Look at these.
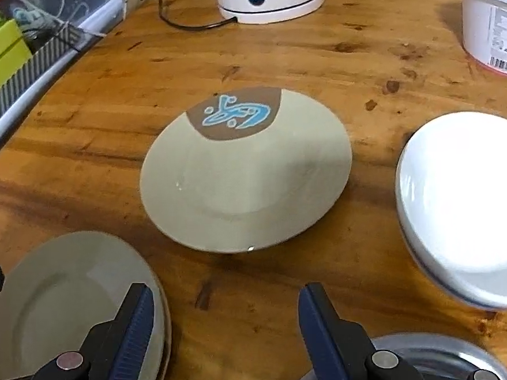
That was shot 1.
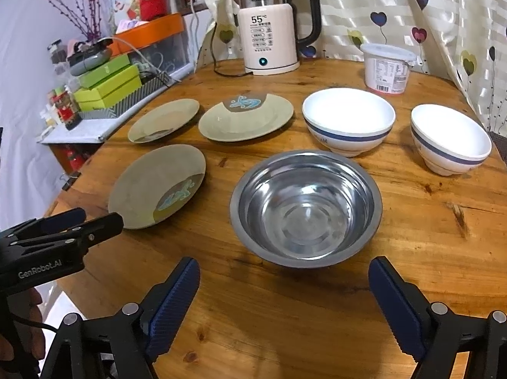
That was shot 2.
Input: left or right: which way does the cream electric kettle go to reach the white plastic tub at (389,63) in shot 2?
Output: Right.
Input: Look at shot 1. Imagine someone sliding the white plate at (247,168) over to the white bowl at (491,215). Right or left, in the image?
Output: Right.
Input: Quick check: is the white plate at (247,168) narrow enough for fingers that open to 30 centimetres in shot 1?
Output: Yep.
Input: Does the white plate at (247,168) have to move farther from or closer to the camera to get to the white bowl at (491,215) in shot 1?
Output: Closer.
